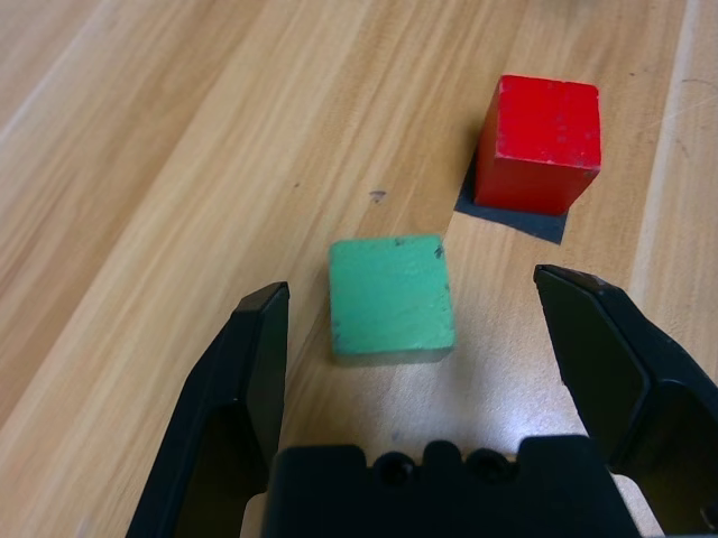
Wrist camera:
[INFO] pixel (401, 332) depth: 15 cm
[INFO] depth reading for the green block at (390, 298): 15 cm
[INFO] farther one between pixel (386, 344) and pixel (604, 290): pixel (386, 344)
